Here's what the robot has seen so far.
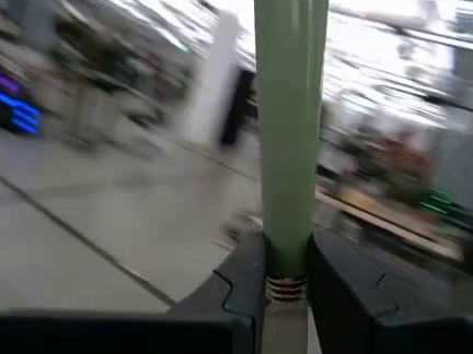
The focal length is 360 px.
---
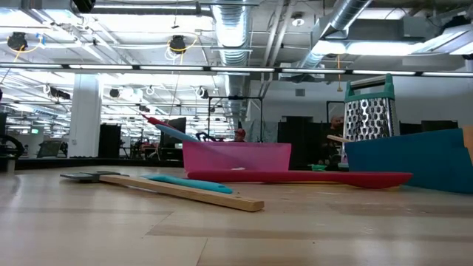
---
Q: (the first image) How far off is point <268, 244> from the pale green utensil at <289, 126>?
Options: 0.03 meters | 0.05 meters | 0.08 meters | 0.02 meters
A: 0.03 meters
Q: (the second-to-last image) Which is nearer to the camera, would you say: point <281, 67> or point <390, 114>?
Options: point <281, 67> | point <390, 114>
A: point <281, 67>
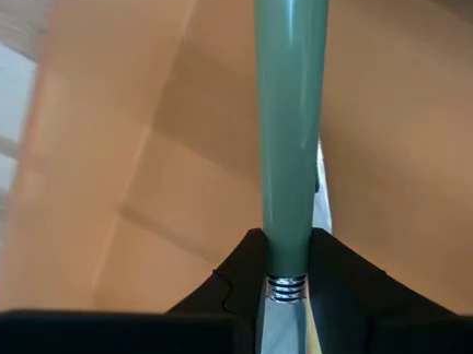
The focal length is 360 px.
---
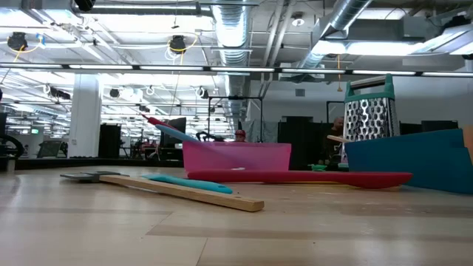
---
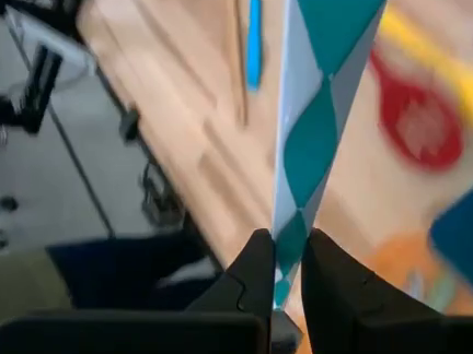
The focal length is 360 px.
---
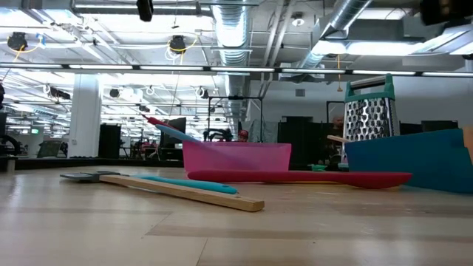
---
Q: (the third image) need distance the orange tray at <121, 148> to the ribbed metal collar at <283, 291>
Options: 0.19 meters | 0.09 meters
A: 0.09 meters
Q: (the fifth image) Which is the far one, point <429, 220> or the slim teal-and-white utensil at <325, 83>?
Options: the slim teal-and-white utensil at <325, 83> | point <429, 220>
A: point <429, 220>
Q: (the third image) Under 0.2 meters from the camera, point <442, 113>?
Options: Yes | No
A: Yes
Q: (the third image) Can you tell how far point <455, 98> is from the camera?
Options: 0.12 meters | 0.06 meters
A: 0.12 meters
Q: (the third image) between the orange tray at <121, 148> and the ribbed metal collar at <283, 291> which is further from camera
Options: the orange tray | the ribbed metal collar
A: the orange tray
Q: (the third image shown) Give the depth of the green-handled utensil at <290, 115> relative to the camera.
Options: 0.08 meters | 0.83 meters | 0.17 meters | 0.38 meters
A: 0.08 meters
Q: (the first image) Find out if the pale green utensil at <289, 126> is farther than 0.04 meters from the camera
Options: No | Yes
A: Yes
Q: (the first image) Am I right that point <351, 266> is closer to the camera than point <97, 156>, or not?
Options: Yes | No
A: Yes
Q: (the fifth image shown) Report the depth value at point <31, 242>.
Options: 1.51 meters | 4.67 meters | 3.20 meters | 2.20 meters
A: 3.20 meters
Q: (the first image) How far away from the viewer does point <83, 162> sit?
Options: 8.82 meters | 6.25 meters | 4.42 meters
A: 4.42 meters
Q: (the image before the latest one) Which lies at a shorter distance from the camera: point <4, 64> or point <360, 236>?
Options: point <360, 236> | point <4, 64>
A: point <360, 236>
